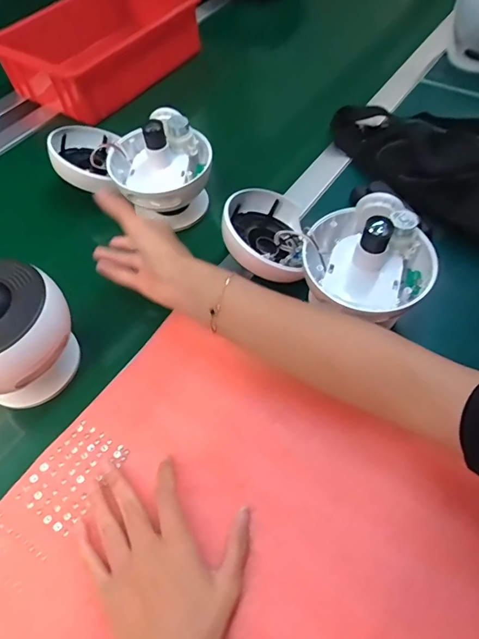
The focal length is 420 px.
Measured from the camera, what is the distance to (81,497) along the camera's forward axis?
34.3 cm

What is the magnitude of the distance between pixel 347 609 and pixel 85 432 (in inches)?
9.73

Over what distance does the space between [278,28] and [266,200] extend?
106.0 cm

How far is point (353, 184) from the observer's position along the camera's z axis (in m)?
0.56

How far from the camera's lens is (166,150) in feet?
1.58

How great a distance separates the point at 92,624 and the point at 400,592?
0.22m

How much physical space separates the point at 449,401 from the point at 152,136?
38.6cm

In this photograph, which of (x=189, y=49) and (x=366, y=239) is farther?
(x=189, y=49)

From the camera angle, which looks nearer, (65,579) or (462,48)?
(65,579)

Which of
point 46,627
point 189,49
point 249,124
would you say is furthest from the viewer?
point 249,124

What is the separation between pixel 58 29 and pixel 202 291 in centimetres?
62.6

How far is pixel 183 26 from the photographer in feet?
2.17

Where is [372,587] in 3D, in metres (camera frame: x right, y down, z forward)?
(0.096, 0.193, 0.305)

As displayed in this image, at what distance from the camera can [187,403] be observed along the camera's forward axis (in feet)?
1.24

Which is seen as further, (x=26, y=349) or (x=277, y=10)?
(x=277, y=10)

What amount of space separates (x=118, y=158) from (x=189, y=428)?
0.33m

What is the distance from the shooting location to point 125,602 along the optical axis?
0.930ft

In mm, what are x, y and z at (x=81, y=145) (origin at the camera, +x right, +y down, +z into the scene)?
(-215, -236, 575)

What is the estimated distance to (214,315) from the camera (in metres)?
0.35

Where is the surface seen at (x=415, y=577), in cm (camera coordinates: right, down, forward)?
(12.6, 18.6, 30.4)

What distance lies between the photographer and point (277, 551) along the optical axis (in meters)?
0.32

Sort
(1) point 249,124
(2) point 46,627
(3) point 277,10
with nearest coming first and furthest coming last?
(2) point 46,627 < (3) point 277,10 < (1) point 249,124

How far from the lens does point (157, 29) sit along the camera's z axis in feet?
2.06
